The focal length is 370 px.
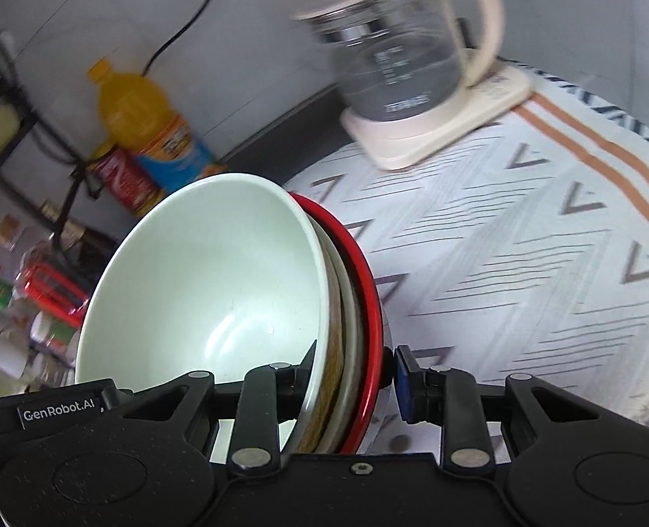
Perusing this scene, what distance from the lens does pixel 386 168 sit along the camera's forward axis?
0.393 meters

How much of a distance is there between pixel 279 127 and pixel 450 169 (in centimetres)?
26.0

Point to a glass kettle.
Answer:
(401, 61)

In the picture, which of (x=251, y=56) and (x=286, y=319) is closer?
(x=286, y=319)

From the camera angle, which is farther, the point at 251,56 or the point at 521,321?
the point at 251,56

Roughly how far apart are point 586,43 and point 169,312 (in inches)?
35.29

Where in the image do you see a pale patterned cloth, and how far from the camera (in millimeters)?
[541, 251], 272 millimeters

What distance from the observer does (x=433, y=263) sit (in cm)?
31.7

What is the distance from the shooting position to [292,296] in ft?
0.599

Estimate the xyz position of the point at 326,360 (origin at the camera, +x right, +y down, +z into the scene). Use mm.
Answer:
(0, 27, 100)

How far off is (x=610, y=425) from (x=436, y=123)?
0.369 m

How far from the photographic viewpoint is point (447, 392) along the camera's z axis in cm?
8.1

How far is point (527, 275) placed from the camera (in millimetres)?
268

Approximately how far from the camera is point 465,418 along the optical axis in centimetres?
6.8

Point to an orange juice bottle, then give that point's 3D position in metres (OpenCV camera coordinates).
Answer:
[151,131], at (-0.203, -0.150, 0.377)

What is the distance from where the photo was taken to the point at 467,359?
26.0 centimetres

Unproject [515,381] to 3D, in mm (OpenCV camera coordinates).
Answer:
(47, 30, 80)

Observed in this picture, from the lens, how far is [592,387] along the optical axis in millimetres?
202

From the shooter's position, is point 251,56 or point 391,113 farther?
point 251,56

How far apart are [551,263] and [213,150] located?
0.458 meters
